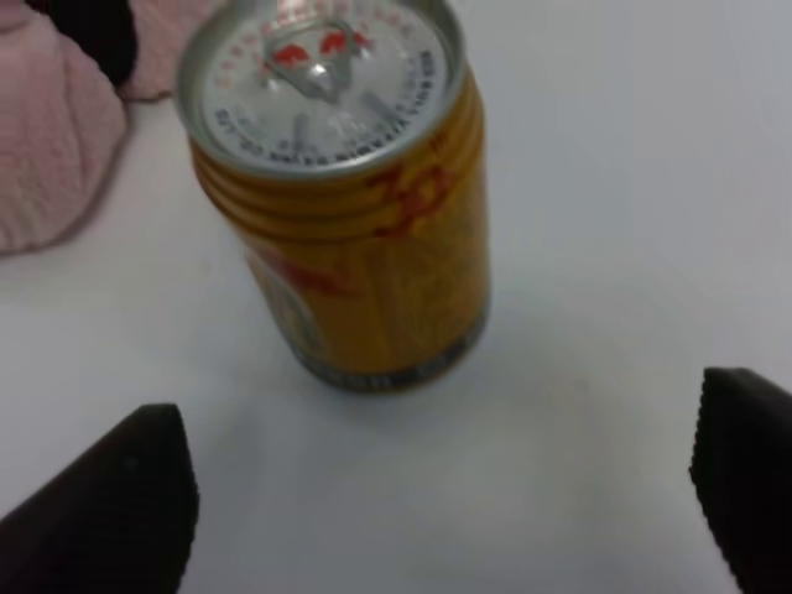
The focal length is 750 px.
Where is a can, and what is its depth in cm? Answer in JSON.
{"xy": [331, 114], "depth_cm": 14.5}
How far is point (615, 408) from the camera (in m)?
0.198
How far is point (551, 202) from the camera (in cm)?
23.6
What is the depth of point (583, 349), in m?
0.208
